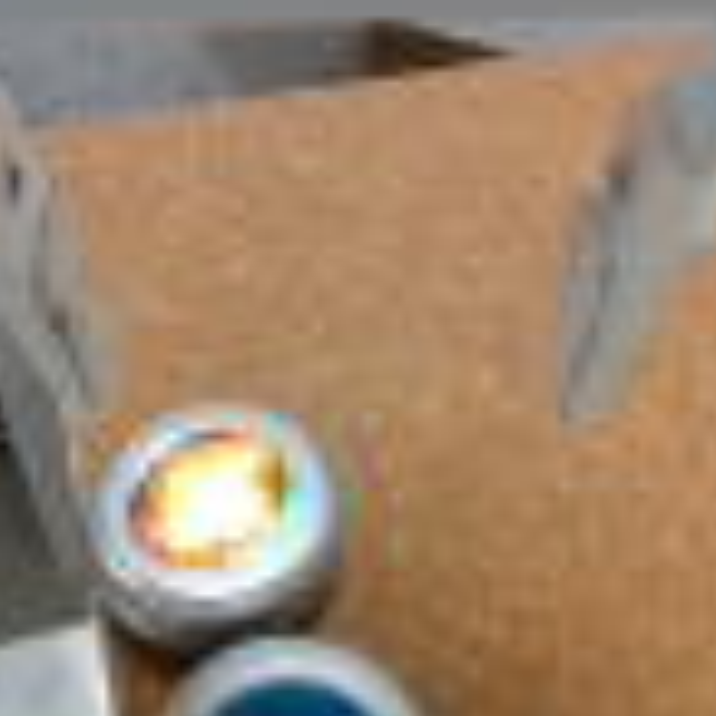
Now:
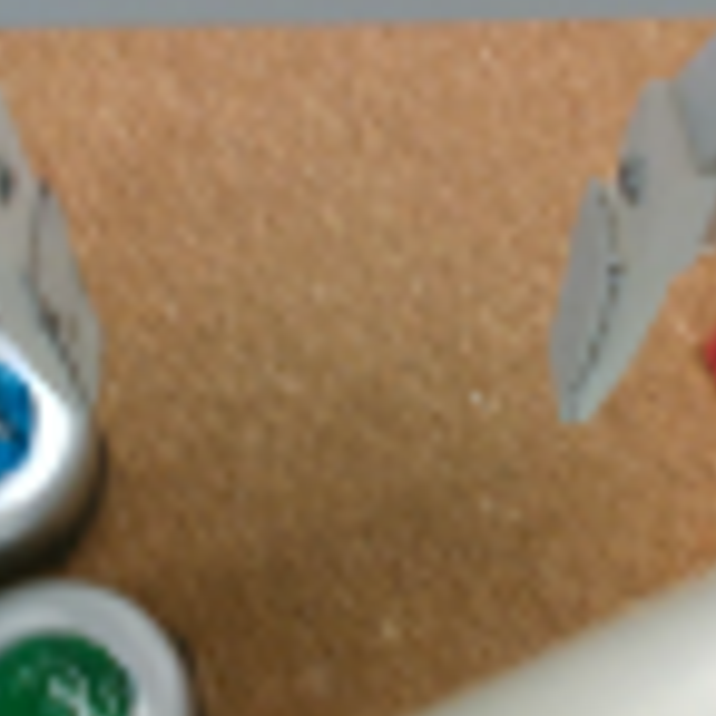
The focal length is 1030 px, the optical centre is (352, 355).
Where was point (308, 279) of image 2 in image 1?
[656, 621]
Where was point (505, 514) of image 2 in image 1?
out of view
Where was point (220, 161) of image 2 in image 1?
[550, 471]
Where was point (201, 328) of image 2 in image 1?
[533, 666]
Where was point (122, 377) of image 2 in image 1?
out of view
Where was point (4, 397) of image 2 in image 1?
out of view
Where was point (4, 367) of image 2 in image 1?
[355, 708]
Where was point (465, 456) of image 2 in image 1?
out of view
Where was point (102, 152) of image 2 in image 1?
[425, 447]
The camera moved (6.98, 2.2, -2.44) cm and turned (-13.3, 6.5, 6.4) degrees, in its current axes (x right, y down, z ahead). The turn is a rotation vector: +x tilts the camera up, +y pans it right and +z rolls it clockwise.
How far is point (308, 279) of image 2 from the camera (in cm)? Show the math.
Same point in image 1: (656, 621)
Lens distortion: small
With the camera's turn undone = (656, 621) rotated by (13.3, -6.5, -6.4) degrees = (539, 346)
Shift in x = 539 - 308 = 231 px
Pixels from centre = 539 - 352 = 187 px
Depth = (focal length · move right - pixels from centre · move ahead) / shift = (1030 · 6.98 - 187 · (-2.44)) / 231 = (7189.4 - (-456.28)) / 231 = 7645.68 / 231 = 33.1 cm
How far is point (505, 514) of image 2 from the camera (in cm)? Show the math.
Same point in image 1: out of view, so can't triangulate
Depth by eye ≈ 30.7 cm
